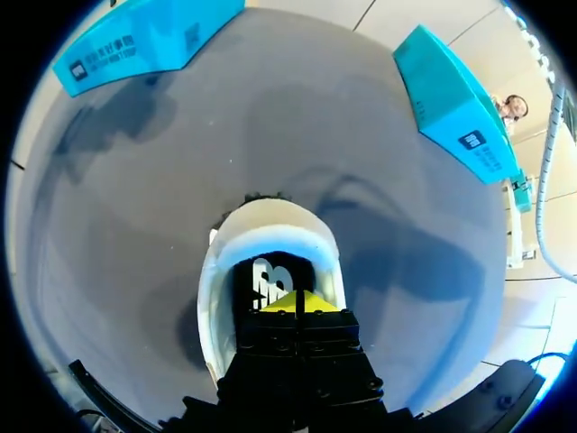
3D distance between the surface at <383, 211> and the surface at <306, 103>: 169 millimetres
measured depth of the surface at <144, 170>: 147 millimetres
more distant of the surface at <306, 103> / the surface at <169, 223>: the surface at <306, 103>
